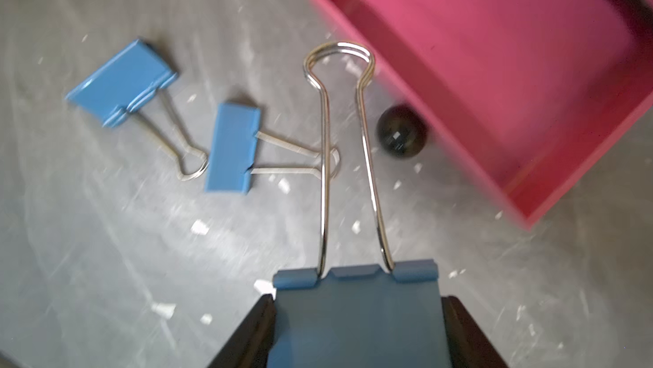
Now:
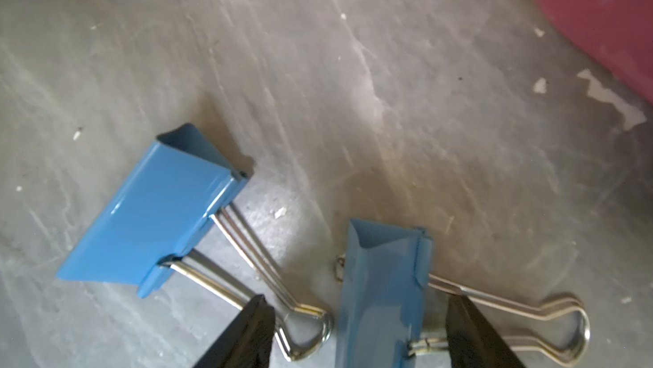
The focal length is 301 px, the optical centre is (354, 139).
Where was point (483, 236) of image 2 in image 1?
[292, 126]
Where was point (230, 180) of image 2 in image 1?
[167, 72]
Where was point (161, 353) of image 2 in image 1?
[105, 169]
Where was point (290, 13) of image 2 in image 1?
[214, 1]
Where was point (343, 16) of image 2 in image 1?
[240, 9]
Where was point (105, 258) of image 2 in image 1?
[91, 97]
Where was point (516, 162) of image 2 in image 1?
[311, 92]
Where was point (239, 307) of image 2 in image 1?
[158, 146]
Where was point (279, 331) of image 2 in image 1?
[179, 163]
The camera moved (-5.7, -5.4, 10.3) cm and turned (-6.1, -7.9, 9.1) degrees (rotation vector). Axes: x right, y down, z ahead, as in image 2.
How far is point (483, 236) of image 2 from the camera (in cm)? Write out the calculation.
Match in image 1: (292, 126)
Lens distortion: small, but non-square pixels can throw off triangulation
Estimated depth ≈ 9.8 cm
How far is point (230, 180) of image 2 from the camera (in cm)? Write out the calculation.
Match in image 1: (167, 72)
Lens distortion: small
Corrected for the turn = (167, 72) rotated by (6.1, 7.9, -9.1) degrees = (207, 70)
Disparity in y = 70 - 180 = -110 px
Pixels from centre = 70 - 139 = -69 px
Depth = (focal length · move down - pixels from centre · move ahead) / disparity = (301 · (-5.4) - (-69) · 10.3) / (-110) = (-1625.4 - (-710.7)) / (-110) = -914.7 / (-110) = 8.3 cm
